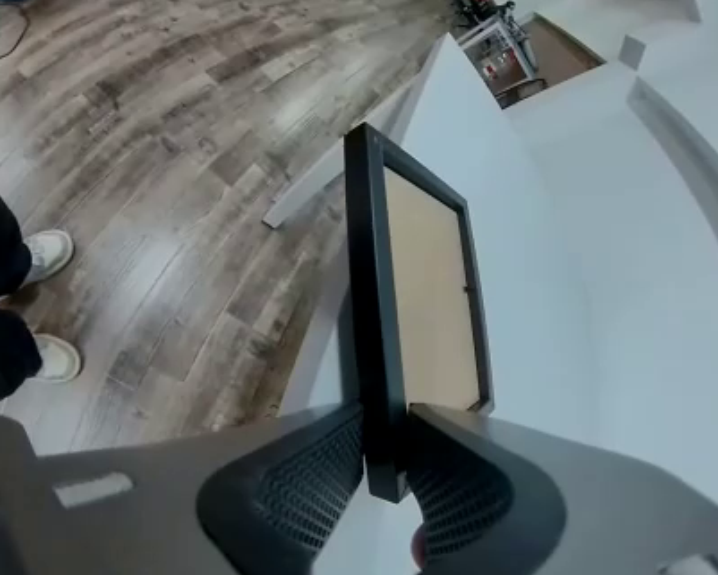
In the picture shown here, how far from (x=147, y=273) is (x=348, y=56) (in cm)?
151.6

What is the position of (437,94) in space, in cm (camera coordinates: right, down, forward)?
(7.5, -19.4, 22.5)

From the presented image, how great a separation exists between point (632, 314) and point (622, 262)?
0.240 meters

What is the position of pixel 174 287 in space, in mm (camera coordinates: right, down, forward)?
(-502, 5, 674)

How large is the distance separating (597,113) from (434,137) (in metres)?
2.120

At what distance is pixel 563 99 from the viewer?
1311 millimetres

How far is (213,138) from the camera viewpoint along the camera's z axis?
0.782 metres

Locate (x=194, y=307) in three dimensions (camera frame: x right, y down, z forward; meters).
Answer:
(-0.456, 0.058, 0.701)

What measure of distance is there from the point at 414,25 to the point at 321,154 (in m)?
2.306

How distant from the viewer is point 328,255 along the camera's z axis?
3.290 feet

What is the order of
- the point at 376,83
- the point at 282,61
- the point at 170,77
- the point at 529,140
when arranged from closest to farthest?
1. the point at 170,77
2. the point at 282,61
3. the point at 376,83
4. the point at 529,140

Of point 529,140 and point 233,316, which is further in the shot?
point 529,140

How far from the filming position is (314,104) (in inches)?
42.19

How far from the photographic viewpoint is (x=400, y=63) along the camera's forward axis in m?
1.617

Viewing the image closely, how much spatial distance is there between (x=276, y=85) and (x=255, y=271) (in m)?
0.801

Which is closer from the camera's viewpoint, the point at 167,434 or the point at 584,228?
the point at 167,434

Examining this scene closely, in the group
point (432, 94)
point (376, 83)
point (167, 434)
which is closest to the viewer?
point (432, 94)

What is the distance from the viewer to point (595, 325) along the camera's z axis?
77.4 centimetres

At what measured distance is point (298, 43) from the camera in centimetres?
104.6

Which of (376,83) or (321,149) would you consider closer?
(321,149)

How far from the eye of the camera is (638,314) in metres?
0.660

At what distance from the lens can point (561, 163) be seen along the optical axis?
128.5 cm

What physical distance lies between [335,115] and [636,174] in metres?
1.523
